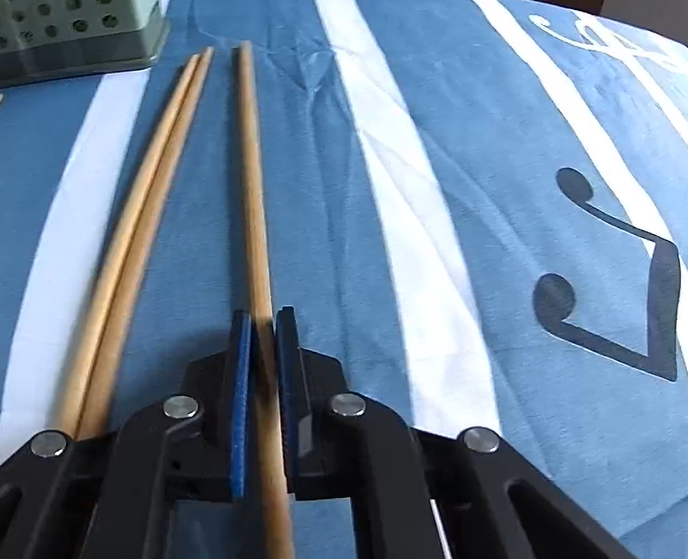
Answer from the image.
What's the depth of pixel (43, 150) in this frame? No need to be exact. 16 cm
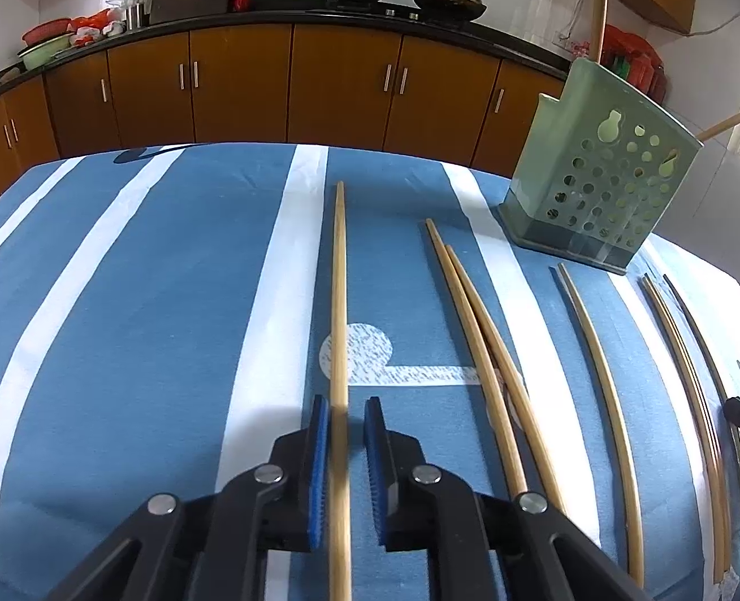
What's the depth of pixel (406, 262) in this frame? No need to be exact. 20 cm
